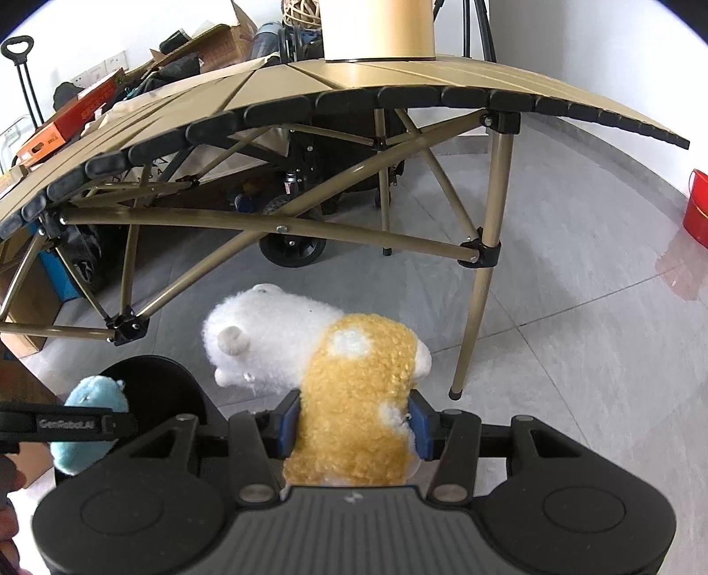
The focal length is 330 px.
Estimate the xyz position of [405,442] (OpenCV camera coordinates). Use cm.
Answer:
(1.8, 4.6, 11.6)

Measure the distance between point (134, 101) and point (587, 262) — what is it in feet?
4.038

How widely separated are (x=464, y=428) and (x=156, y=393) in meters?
0.394

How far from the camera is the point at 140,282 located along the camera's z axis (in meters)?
0.873

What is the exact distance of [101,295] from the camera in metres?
0.858

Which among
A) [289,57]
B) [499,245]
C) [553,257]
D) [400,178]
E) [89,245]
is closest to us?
[499,245]

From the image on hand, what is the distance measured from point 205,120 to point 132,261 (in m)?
0.300

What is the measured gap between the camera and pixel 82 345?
0.715 m

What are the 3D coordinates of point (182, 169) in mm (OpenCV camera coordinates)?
(-398, -345, 625)

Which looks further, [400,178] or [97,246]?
[400,178]

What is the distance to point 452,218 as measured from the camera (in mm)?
942

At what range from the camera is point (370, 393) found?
123mm

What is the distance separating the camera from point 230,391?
1.970 ft

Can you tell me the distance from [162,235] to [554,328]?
1.278 metres

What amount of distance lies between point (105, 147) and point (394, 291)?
0.659m

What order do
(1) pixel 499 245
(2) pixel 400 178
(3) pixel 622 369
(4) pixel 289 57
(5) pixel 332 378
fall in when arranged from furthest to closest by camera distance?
(2) pixel 400 178 > (3) pixel 622 369 > (4) pixel 289 57 > (1) pixel 499 245 > (5) pixel 332 378

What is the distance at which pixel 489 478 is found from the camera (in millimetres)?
450

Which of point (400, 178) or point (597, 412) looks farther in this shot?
point (400, 178)

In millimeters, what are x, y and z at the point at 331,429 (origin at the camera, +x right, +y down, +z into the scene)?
(-9, 40, 114)

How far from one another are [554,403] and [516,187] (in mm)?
902

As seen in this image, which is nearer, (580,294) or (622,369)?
(622,369)

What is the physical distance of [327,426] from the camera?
4.51 inches

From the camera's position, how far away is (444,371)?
23.46 inches
